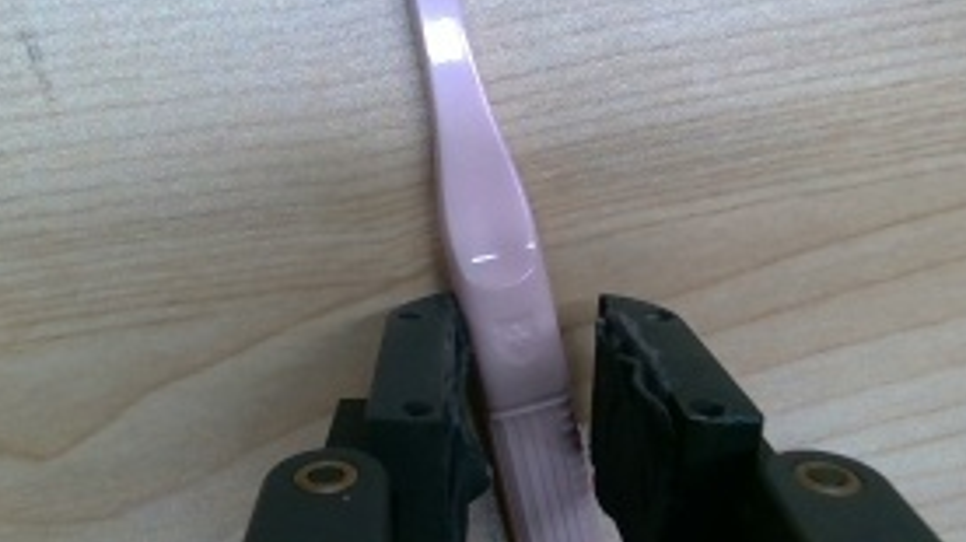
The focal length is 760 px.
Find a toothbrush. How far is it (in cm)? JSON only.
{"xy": [498, 281], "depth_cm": 9.9}
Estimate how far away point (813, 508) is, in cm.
6.5
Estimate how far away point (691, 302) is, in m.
0.110
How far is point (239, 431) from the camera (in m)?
0.106
